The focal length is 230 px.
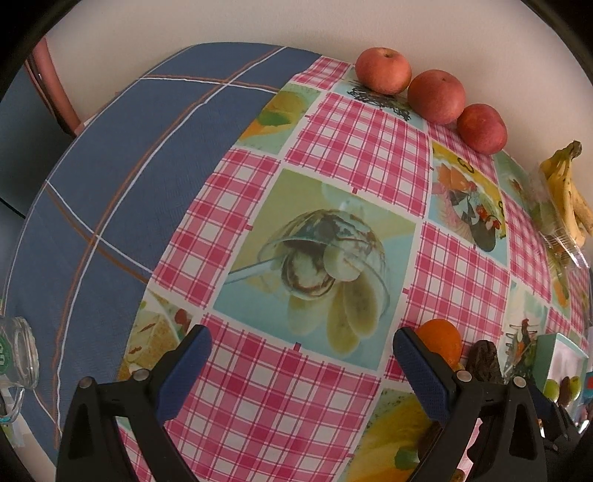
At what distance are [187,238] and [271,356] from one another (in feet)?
0.319

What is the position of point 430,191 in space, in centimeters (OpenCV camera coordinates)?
(11.7, -6.3, 17.4)

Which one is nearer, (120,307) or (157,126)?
(120,307)

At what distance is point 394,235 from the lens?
0.524ft

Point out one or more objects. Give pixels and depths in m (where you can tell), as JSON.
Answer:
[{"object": "glass mug", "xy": [17, 352]}, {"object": "orange", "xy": [441, 339], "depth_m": 0.112}]

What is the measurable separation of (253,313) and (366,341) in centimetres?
7.5

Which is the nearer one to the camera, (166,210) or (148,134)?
(166,210)

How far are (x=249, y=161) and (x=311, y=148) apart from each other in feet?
0.173

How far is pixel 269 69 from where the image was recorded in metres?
0.221

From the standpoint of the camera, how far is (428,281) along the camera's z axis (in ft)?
0.500

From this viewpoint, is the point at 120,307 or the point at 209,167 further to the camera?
the point at 209,167

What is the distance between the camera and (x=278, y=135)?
0.177m

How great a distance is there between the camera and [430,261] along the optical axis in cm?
15.7

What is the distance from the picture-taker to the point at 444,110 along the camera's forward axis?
0.612 feet

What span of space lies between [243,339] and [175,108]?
0.254 m

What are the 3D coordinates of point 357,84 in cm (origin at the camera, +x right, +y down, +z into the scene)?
(7.4, -22.7, 22.2)

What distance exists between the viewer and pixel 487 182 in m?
0.196

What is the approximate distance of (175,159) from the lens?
16.5 centimetres
